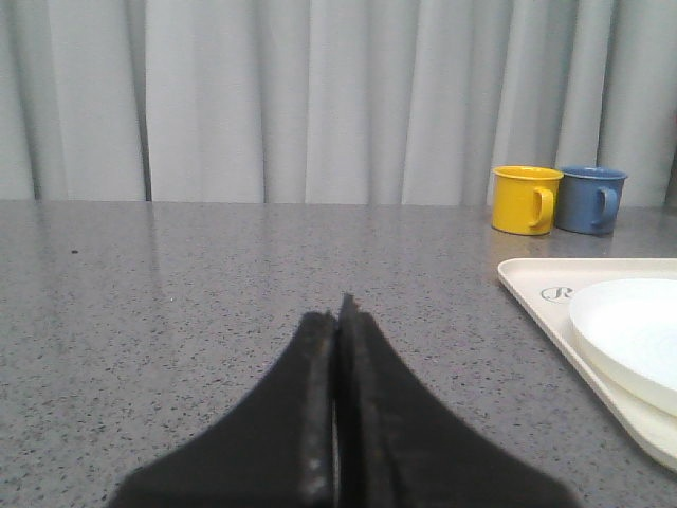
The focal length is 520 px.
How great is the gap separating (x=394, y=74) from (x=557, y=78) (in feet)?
0.721

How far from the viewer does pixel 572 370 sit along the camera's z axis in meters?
0.318

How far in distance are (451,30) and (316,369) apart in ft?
2.126

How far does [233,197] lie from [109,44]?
0.783 ft

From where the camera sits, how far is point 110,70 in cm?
65.4

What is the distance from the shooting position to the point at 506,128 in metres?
0.696

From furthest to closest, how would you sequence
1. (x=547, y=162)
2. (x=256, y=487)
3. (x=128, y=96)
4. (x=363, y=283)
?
(x=547, y=162), (x=128, y=96), (x=363, y=283), (x=256, y=487)

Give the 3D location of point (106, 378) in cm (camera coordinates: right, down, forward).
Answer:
(-13.5, 8.5, 30.2)

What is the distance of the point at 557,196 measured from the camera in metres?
0.615

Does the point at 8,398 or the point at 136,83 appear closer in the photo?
the point at 8,398

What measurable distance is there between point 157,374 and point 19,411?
7.0cm

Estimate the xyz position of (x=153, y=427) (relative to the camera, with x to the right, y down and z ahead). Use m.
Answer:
(-0.093, 0.098, 0.261)

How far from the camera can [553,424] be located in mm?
268

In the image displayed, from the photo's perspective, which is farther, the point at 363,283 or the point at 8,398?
the point at 363,283

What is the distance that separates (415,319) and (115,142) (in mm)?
493

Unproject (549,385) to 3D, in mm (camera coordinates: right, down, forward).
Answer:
(121, 89, 301)

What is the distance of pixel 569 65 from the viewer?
691mm

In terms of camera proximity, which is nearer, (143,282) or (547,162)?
(143,282)

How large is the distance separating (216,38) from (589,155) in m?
0.519

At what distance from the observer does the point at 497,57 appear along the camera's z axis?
68.7 centimetres

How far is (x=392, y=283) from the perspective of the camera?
448mm

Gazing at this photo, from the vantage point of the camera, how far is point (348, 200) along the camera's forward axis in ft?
2.364

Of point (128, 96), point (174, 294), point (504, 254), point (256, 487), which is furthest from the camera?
point (128, 96)
